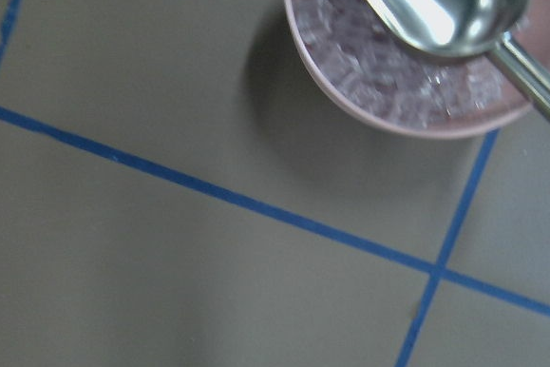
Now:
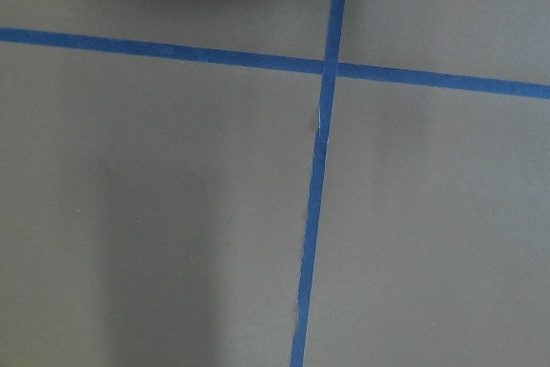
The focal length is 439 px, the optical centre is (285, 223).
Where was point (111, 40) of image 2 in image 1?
[266, 204]
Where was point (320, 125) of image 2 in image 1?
[417, 315]
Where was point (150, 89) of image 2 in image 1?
[287, 253]
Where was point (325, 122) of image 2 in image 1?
[422, 313]
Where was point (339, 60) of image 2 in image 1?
[446, 267]
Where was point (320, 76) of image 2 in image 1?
[428, 276]
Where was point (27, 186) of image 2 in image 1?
[155, 308]
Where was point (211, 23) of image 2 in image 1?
[352, 212]
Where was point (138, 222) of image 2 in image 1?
[244, 360]
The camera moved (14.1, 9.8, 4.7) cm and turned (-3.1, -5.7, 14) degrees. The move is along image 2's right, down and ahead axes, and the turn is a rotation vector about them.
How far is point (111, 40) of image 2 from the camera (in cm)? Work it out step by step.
Match in image 1: (266, 204)
Lens distortion: small
Without the rotation = (266, 204) rotated by (3.1, 5.7, -14) degrees = (302, 180)
Disparity in x = 302 − 111 = 191 px
Pixels from centre = 302 − 285 = 17 px
Depth = (focal length × move right − pixels from centre × move ahead) ÷ disparity = (439 × 14.1 − 17 × 4.7) ÷ 191 = (6189.9 − 79.9) ÷ 191 = 6110 ÷ 191 = 32.0 cm
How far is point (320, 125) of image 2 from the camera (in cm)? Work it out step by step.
Match in image 1: (417, 315)
Lens distortion: small
Without the rotation = (417, 315) rotated by (3.1, 5.7, -14) degrees = (481, 253)
Disparity in x = 481 − 320 = 161 px
Pixels from centre = 481 − 285 = 196 px
Depth = (focal length × move right − pixels from centre × move ahead) ÷ disparity = (439 × 14.1 − 196 × 4.7) ÷ 161 = (6189.9 − 921.2) ÷ 161 = 5268.7 ÷ 161 = 32.7 cm
